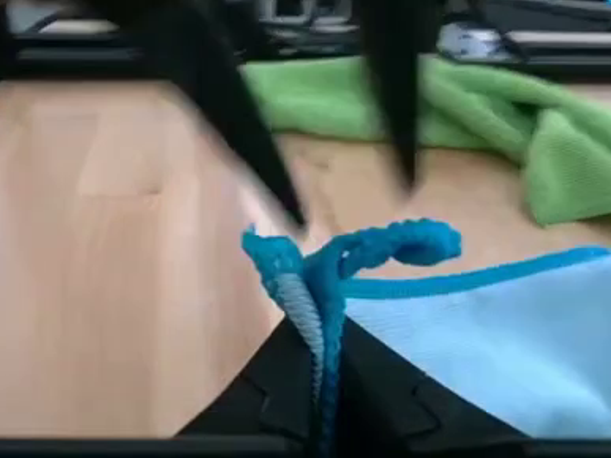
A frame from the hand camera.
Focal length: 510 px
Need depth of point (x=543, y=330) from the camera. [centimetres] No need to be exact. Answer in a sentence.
From the viewpoint of this photo, point (x=543, y=330) is 21 cm away.
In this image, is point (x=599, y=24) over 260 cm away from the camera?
no
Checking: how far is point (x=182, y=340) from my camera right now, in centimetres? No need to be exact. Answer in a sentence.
Point (x=182, y=340) has a depth from the camera of 20 cm.
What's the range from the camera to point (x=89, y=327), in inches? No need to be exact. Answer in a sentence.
In this image, the depth of point (x=89, y=327) is roughly 8 in.
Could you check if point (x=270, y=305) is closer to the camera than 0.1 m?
no
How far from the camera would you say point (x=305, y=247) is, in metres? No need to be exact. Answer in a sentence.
The camera is separated from point (x=305, y=247) by 0.25 m.
